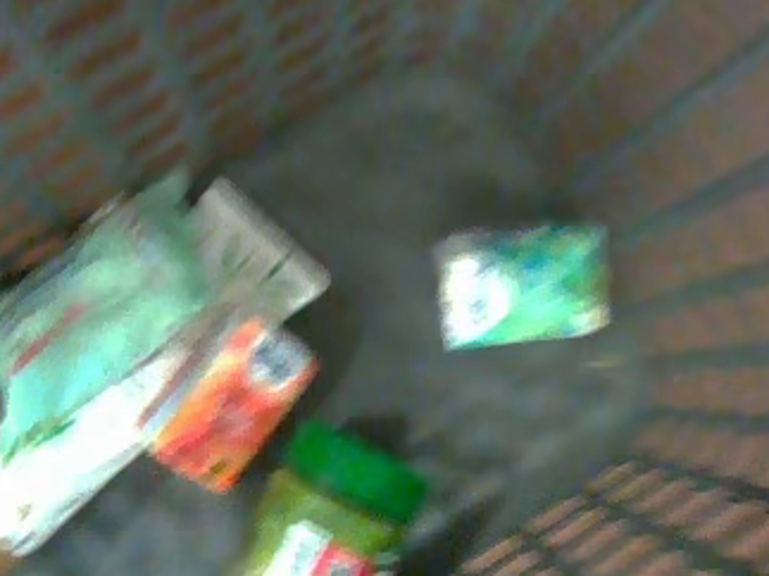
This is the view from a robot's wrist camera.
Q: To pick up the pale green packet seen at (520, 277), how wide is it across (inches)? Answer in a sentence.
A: The physical width of the pale green packet seen at (520, 277) comes out to 2.1 in.
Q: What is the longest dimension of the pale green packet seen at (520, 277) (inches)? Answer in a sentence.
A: The real-world length of the pale green packet seen at (520, 277) comes to approximately 3.3 in.
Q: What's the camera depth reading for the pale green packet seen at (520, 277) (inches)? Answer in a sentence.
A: Seen from the camera, the pale green packet seen at (520, 277) lies at a depth of 14.6 in.
